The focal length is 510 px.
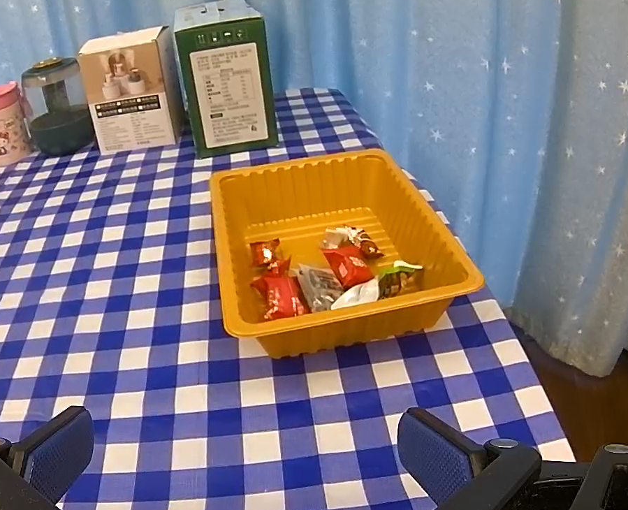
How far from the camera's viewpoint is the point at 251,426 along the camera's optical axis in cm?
39.3

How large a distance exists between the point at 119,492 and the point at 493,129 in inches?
40.58

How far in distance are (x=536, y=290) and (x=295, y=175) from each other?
971 mm

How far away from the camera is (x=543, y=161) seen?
113.8cm

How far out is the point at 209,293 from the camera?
52.7cm

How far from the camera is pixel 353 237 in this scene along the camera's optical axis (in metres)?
0.561

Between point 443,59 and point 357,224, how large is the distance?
22.27 inches

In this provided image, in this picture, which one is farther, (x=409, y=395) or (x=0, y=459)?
(x=409, y=395)

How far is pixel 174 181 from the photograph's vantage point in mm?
726

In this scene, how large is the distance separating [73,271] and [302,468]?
372 mm

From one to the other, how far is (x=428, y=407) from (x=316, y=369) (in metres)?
0.102

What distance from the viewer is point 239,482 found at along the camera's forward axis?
0.351 meters

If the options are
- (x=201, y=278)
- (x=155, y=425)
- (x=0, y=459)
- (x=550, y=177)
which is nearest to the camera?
(x=0, y=459)

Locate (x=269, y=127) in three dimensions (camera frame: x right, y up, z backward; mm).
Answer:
(-64, 193, -773)

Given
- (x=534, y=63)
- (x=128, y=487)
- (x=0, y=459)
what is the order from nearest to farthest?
(x=0, y=459)
(x=128, y=487)
(x=534, y=63)

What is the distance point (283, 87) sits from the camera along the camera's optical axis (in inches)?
40.54

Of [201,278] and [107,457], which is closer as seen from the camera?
[107,457]

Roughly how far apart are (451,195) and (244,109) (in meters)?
0.605

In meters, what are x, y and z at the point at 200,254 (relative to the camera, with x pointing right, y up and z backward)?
(-0.128, 0.001, -0.583)

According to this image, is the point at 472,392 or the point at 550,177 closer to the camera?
the point at 472,392

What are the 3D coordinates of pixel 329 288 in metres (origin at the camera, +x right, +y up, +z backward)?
(0.014, -0.030, -0.478)

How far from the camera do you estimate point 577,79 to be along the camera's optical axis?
3.118 feet

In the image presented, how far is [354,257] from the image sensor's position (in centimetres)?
53.2
